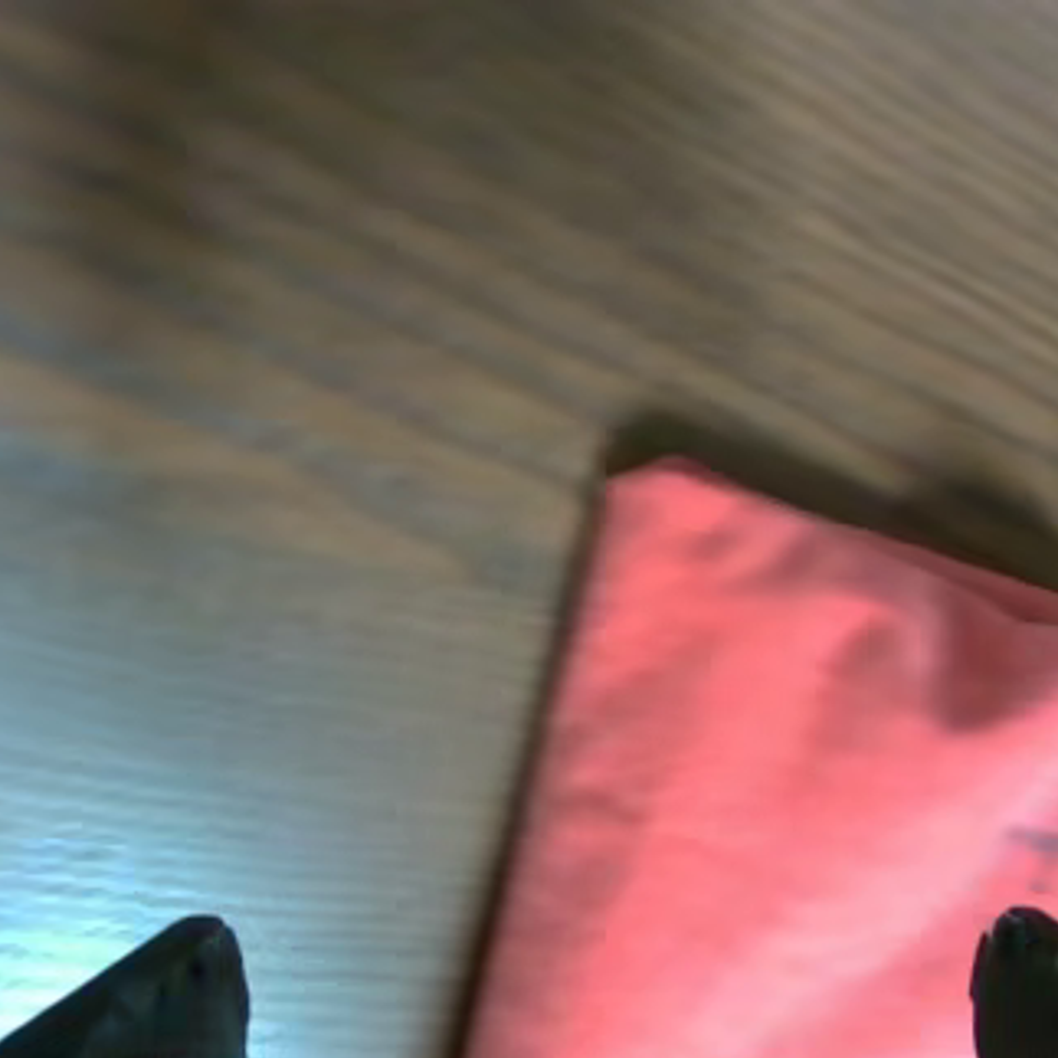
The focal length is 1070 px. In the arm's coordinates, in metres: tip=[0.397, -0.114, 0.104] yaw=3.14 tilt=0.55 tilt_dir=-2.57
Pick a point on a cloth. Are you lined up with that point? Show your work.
Cloth: at (879, 748)
Going straight down, the gripper lands at: (325, 684)
Offset right in the image ≈ 0.090 m
Offset up in the image ≈ -0.011 m
Image right, in the arm's axes = (cos(yaw), sin(yaw)) = (cos(3.14), sin(3.14)) = (-1.000, 0.002)
Image up, in the arm's axes = (-sin(yaw), cos(yaw)) = (-0.002, -1.000)
Move = offset right · image right + offset up · image up = 0.090 · (-1.000, 0.002) + (-0.011) · (-0.002, -1.000) = (-0.090, 0.011) m
New position = tip + move = (0.397, -0.114) + (-0.090, 0.011) = (0.307, -0.103) m
Length of the move = √((-0.090)² + 0.011²) = 0.091 m
Lined up (within 0.02 m)? 0.091 ≥ 0.02, so no
